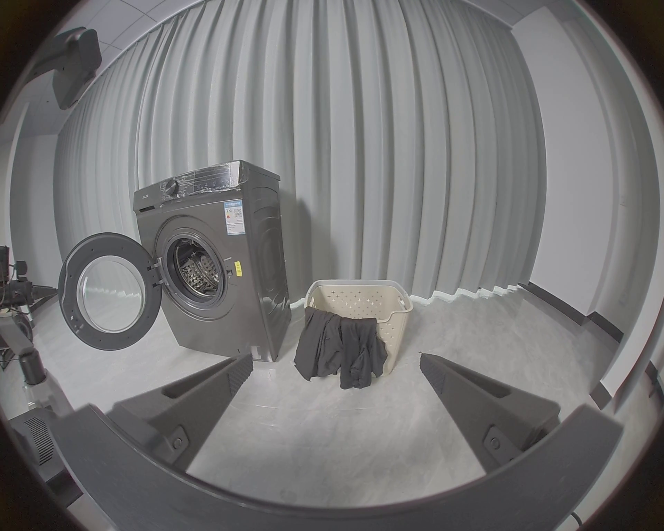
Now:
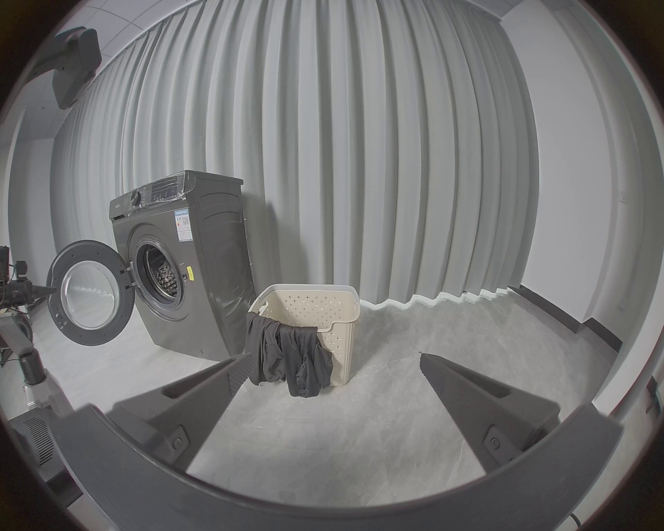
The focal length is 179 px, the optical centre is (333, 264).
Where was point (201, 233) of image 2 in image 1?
[252, 227]
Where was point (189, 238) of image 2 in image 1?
[241, 231]
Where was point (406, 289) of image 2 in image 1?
[429, 285]
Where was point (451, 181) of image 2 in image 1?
[471, 185]
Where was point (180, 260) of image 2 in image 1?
[226, 255]
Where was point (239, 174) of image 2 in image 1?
[274, 170]
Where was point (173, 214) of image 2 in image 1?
[221, 205]
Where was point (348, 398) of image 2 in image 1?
[394, 386]
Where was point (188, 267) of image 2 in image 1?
[236, 262]
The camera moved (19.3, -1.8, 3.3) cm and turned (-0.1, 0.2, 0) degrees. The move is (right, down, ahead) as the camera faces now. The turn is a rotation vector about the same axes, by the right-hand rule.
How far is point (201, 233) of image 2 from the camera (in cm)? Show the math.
Match in image 1: (252, 227)
Lens distortion: too large to triangulate
Depth ~ 55.3 cm
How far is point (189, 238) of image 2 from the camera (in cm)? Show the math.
Match in image 1: (241, 231)
Lens distortion: too large to triangulate
Depth ~ 51.8 cm
